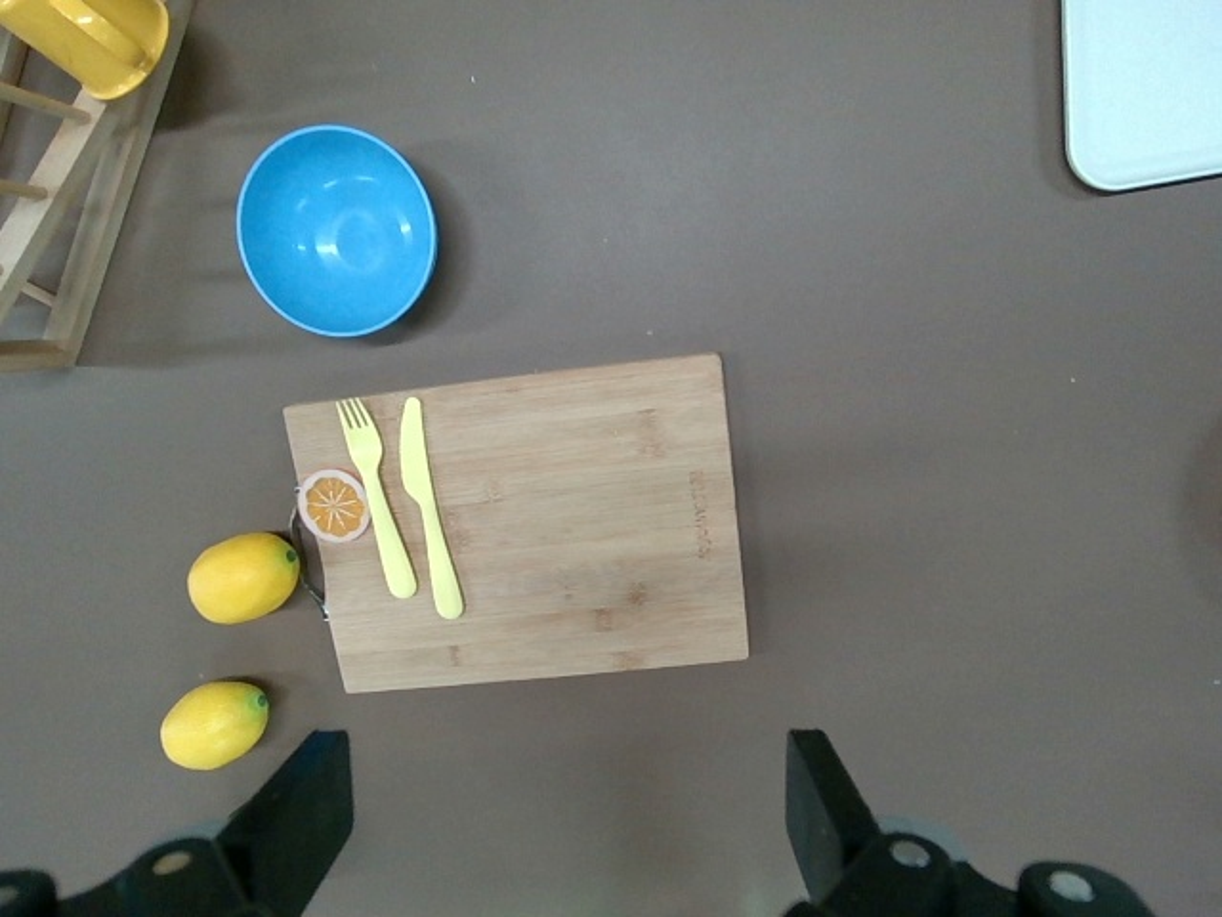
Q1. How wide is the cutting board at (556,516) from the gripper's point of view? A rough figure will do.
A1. 0.24 meters

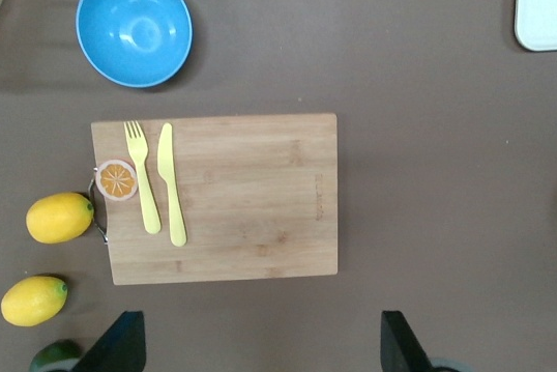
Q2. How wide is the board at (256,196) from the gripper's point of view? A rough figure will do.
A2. 0.33 meters

